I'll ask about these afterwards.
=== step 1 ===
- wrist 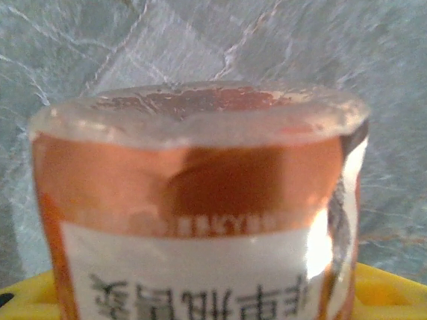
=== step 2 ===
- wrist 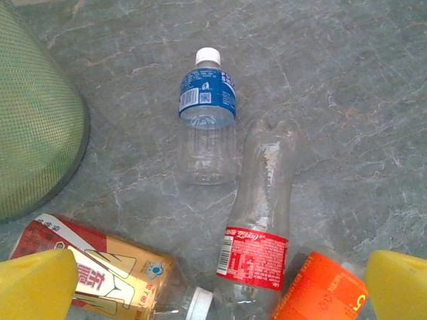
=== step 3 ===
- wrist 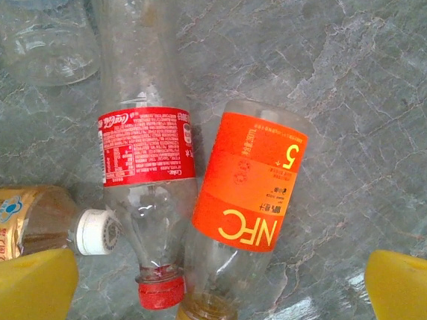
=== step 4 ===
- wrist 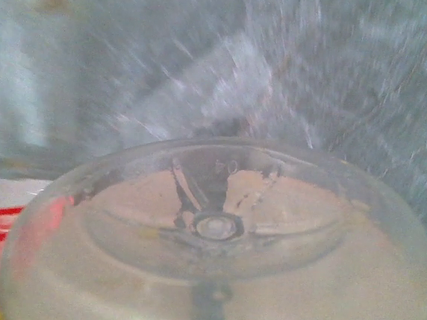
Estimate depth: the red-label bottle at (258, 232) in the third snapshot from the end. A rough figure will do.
approx. 26 cm

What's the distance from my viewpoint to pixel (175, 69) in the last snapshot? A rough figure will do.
approx. 15 cm

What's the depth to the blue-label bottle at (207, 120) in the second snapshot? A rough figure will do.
approx. 30 cm

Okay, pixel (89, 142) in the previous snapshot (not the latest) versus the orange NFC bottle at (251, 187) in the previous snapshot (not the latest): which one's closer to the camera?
the orange NFC bottle at (251, 187) in the previous snapshot (not the latest)

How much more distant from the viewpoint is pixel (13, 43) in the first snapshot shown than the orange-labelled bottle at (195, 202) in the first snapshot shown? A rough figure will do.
approx. 5 cm

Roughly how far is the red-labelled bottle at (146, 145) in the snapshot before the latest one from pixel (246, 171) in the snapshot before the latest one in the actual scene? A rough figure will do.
approx. 6 cm

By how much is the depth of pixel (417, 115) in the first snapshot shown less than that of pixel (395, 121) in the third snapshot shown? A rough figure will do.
11 cm

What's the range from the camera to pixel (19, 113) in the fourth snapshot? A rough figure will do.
approx. 15 cm

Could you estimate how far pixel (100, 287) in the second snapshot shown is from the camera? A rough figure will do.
approx. 25 cm

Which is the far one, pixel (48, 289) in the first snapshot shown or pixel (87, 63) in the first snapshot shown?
pixel (87, 63) in the first snapshot shown

